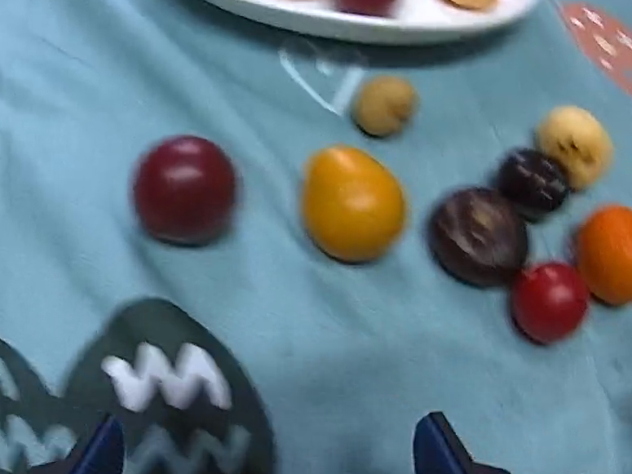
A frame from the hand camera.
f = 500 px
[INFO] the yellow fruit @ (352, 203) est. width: 41 mm
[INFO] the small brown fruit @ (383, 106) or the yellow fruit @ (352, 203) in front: The yellow fruit
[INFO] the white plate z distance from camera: 229 mm
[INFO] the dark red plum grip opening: 36 mm
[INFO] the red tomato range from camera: 160 mm
